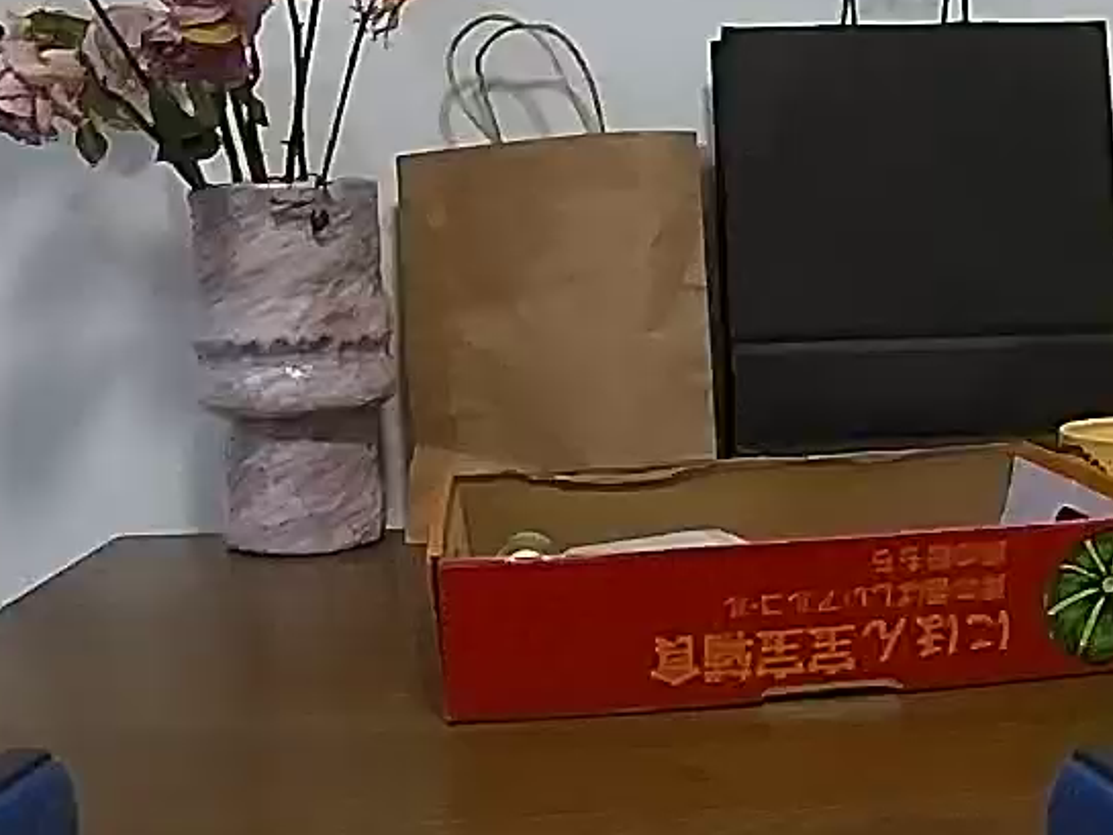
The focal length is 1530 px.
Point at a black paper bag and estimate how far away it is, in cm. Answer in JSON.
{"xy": [907, 188], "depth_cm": 92.5}
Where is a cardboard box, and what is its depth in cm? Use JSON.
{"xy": [885, 566], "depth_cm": 61.5}
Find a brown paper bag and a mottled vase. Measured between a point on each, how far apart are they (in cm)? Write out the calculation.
Brown paper bag: pixel (546, 262), depth ≈ 99.0 cm
Mottled vase: pixel (295, 317), depth ≈ 94.0 cm
Difference across the image ≈ 16.0 cm
Depth difference = 99.0 − 94.0 = 5.0 cm
Total distance = √(difference across the image² + depth difference²) = √(16.0² + 5.0²) = 16.8 cm
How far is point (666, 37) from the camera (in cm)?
103.2
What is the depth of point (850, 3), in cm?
102.2
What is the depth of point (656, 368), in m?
0.973
